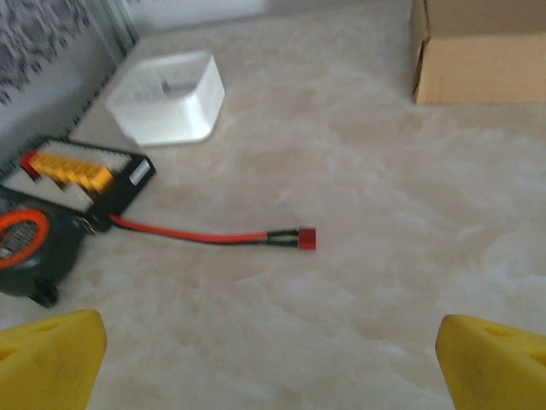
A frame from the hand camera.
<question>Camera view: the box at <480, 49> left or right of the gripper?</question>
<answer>right</answer>
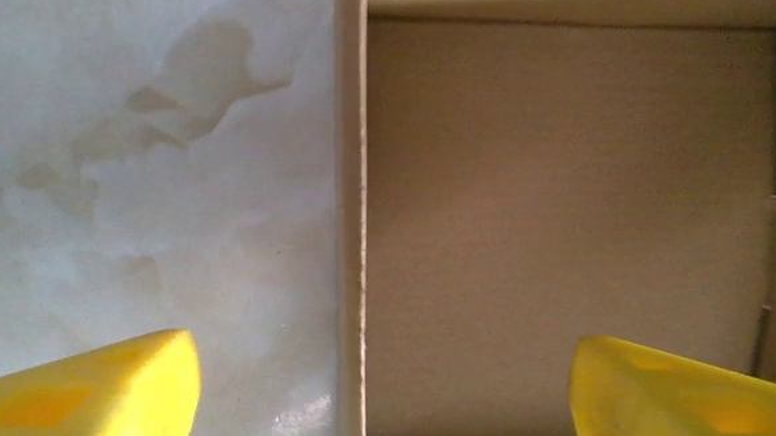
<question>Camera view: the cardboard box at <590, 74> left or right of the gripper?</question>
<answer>right</answer>
